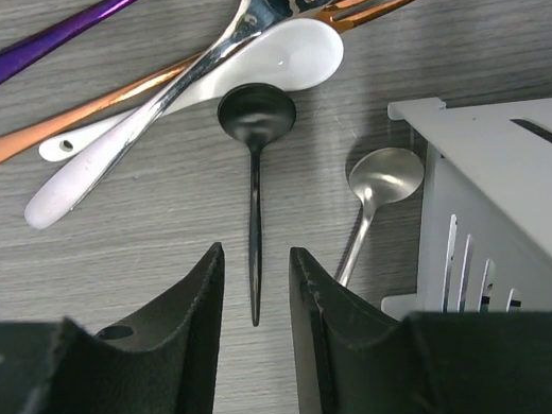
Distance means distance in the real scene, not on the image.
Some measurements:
- straight-line distance the spot at (545, 155) to the spot at (417, 46): 6.9cm
- straight-line distance the spot at (406, 285) to the spot at (41, 252): 17.7cm
- straight-line distance the spot at (452, 297) to the spot at (400, 106): 7.3cm
- the spot at (545, 155) distance to camera: 10.9cm
- which nearer the spot at (406, 285) or the spot at (452, 297): the spot at (452, 297)
